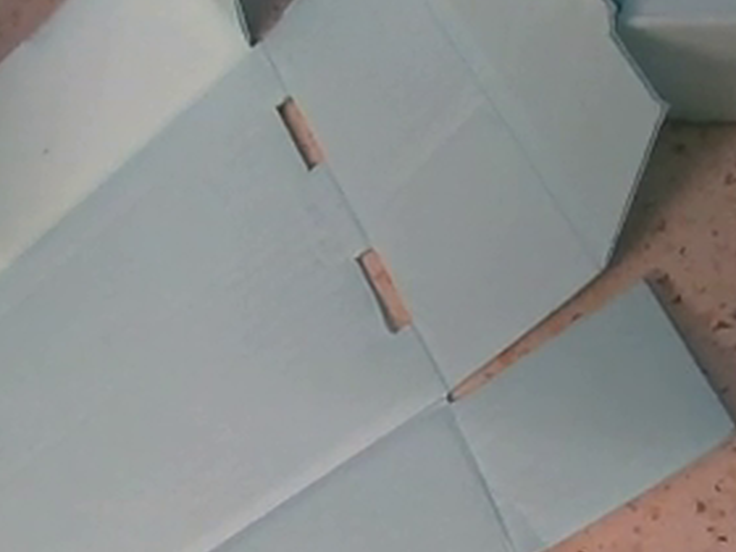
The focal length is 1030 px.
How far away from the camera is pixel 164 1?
0.28 metres

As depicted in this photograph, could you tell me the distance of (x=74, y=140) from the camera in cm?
28.0

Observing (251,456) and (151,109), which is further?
(151,109)

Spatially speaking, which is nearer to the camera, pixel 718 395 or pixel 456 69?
pixel 718 395

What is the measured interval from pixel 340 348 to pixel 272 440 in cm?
2.6

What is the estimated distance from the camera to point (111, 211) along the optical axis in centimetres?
26.7

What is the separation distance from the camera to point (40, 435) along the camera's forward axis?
260 mm

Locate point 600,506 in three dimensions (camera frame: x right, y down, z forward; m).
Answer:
(0.043, 0.042, 0.186)

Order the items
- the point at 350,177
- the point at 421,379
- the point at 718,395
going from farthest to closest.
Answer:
the point at 350,177 → the point at 421,379 → the point at 718,395

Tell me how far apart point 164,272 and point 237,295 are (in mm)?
24

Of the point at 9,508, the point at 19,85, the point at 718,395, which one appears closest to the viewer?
the point at 718,395

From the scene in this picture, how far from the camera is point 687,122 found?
0.20 m

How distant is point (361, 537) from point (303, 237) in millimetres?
69

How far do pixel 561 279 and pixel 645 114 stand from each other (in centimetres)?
4.0

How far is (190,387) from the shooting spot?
24.0 centimetres

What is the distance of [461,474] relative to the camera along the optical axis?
0.20m

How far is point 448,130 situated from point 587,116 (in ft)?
0.12

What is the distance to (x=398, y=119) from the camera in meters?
0.23

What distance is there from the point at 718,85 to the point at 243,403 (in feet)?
0.39

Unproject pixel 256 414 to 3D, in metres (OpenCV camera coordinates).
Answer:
(-0.025, 0.031, 0.229)

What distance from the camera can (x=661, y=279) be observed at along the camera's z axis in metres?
0.19

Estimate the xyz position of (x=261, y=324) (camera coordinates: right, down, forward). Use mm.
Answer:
(-24, 11, 235)

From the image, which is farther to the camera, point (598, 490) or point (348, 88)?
point (348, 88)
